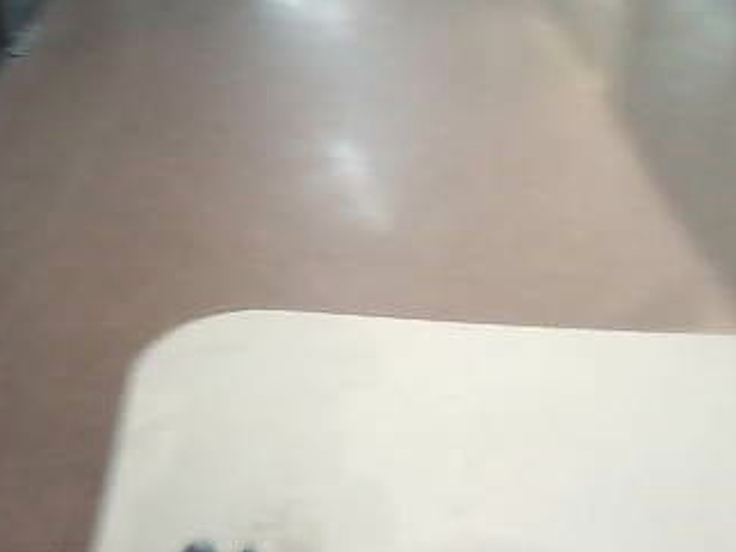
Quick check: how far is point x=1, y=87 from point x=434, y=133 (m)? Format: JSON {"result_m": 1.22}
How far are point x=99, y=192 and point x=26, y=151 from each other (m)? Format: JSON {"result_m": 0.32}
I'd like the distance from the camera to point x=434, y=133. I need it in m. Format: JSON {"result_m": 2.56}
How far away does point x=99, y=192 sit from the point where this was shot (m)? Format: JSON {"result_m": 2.28}
Checking: how far is point x=418, y=368 from my camera right now (m)? Format: JSON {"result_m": 0.41}
What's the camera's distance to point x=26, y=151 (m)? Format: JSON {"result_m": 2.46}
I'd like to know the distance between point x=636, y=238 and point x=418, y=368. I need it in m. Format: JSON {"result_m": 1.80}
Determine whether point x=1, y=87 is positioned farther from the camera than point x=636, y=238. Format: JSON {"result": true}
